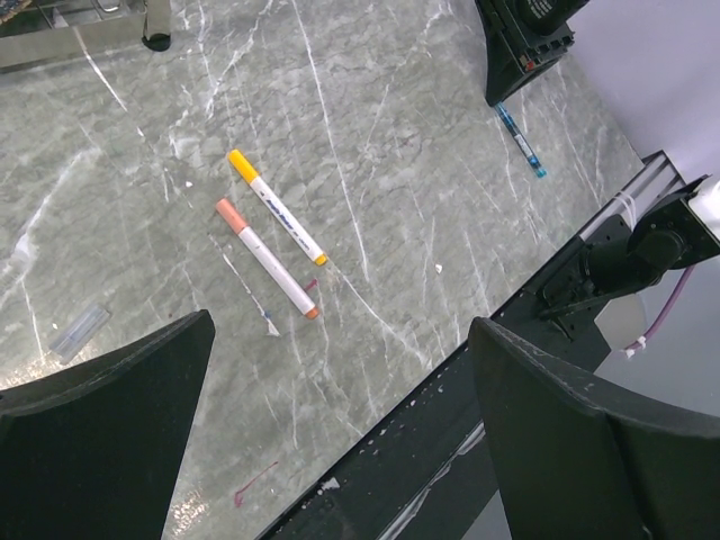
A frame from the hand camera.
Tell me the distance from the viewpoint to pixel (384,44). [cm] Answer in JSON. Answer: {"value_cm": 49.2}
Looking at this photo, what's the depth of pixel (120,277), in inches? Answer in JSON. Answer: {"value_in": 12.7}
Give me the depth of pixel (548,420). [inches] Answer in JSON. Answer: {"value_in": 3.4}
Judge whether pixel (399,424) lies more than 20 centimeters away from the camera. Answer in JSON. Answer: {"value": true}
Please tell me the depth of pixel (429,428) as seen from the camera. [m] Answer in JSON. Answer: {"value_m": 0.392}
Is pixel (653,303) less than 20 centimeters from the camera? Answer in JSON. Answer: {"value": false}
